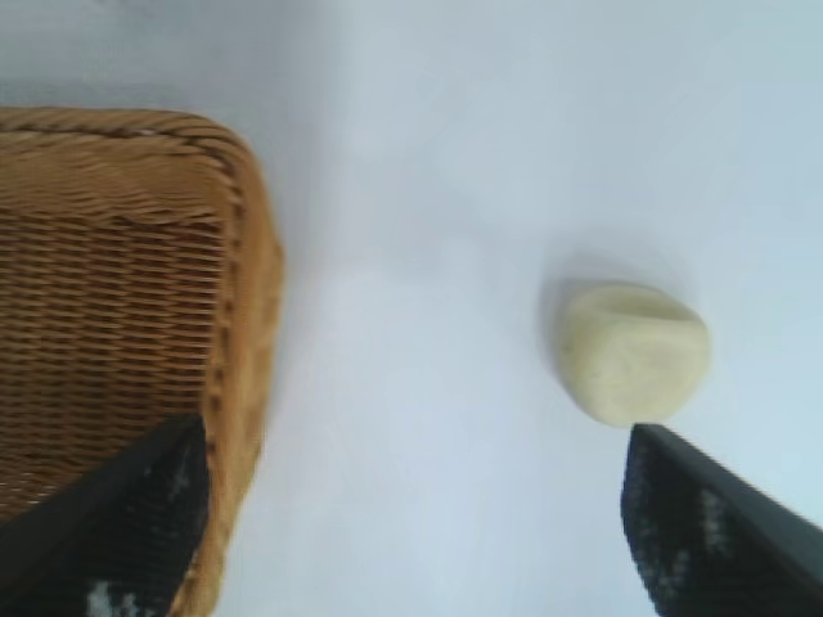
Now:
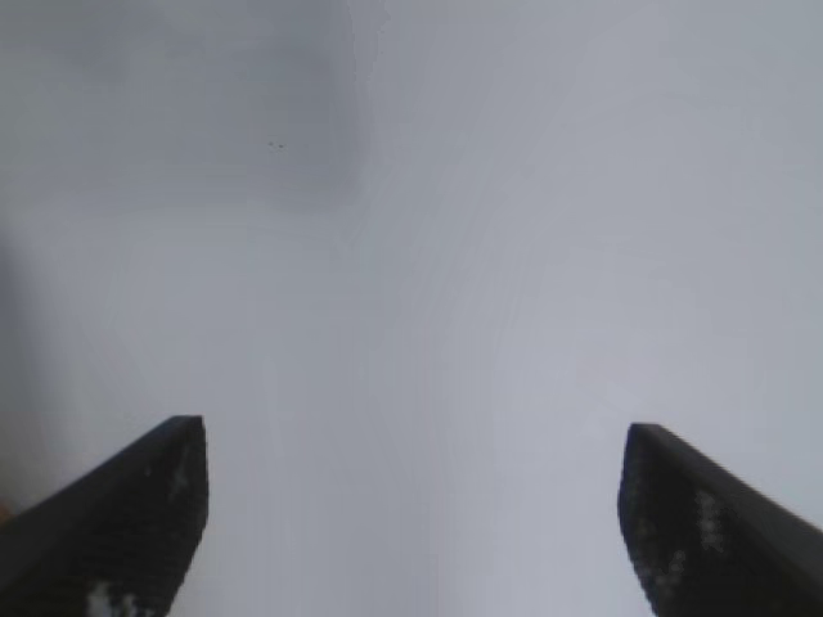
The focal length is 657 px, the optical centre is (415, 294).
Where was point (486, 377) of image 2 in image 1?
[612, 218]
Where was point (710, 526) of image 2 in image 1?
on the gripper
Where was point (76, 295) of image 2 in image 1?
[202, 98]
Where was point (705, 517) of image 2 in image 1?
on the gripper
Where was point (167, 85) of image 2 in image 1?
out of view
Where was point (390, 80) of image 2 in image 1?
out of view
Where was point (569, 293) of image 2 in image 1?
[715, 129]
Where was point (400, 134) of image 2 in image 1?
out of view
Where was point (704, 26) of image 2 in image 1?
out of view
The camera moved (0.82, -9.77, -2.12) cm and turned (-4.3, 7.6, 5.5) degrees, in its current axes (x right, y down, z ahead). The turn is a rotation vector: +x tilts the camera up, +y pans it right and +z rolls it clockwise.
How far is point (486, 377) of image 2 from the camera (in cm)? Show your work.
Same point in image 1: (612, 218)
Lens distortion: small
Without the rotation = (612, 218) rotated by (4.3, -7.6, -5.5) degrees = (512, 156)
Shift in y = 156 - 377 = -221 px
Pixels from centre = 156 - 294 = -138 px
Depth = (focal length * move down - pixels from centre * move ahead) / shift = (657 * (-9.77) - (-138) * (-2.12)) / (-221) = (-6418.89 - 292.56) / (-221) = -6711.45 / (-221) = 30.4 cm
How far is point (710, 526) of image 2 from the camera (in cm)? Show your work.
Same point in image 1: it moves with the camera, so can't triangulate
Depth ~ 9.2 cm
